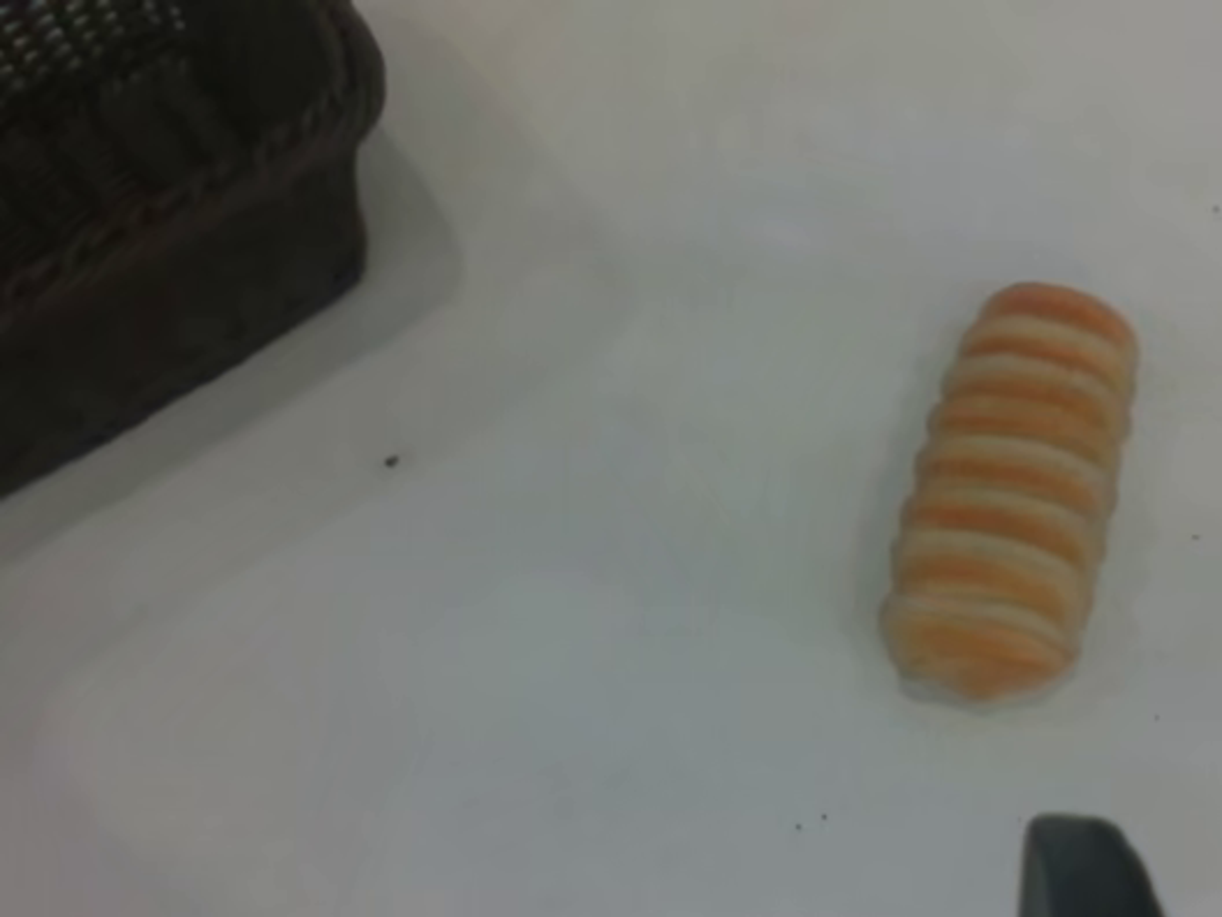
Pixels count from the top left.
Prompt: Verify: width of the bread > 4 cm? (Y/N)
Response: Y

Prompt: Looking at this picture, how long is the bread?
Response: about 14.2 cm

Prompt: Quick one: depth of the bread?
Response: about 43.1 cm

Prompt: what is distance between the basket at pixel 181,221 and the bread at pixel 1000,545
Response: about 26.9 cm

